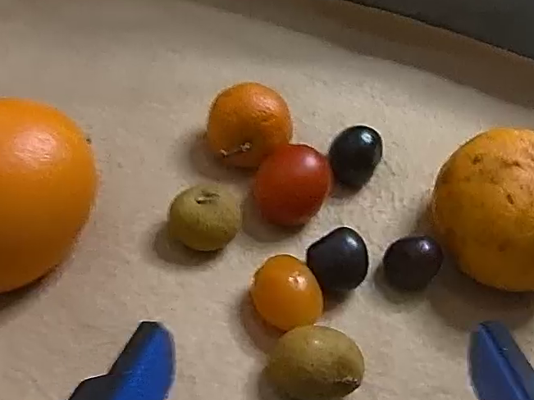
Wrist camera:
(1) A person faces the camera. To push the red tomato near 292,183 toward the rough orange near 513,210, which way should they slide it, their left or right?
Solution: left
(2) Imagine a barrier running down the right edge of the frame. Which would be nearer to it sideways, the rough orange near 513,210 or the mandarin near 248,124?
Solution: the rough orange
